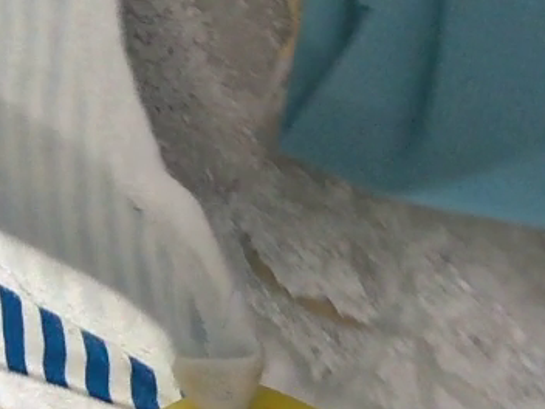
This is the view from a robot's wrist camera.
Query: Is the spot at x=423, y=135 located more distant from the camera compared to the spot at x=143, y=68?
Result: No
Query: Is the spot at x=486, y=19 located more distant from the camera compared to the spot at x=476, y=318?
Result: No
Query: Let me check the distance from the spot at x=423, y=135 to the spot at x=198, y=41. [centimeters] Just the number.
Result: 6.6
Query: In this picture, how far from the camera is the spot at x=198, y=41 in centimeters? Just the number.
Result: 15.7
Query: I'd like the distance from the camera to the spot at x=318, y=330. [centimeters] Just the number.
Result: 16.1
